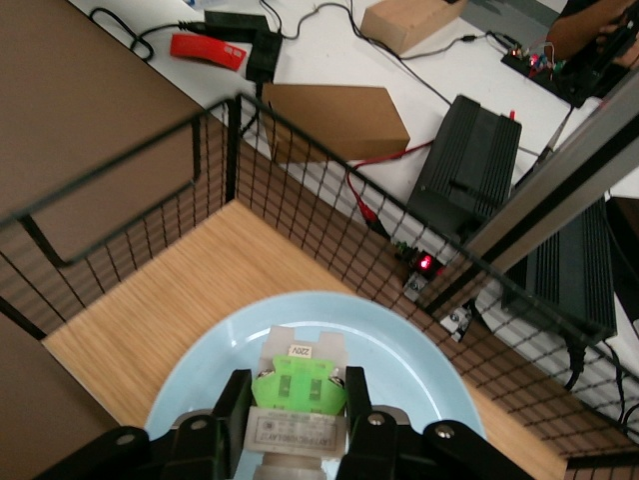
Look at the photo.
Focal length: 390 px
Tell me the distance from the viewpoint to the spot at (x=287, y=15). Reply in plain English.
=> I'd say 74.3 centimetres.
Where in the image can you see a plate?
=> (x=414, y=365)
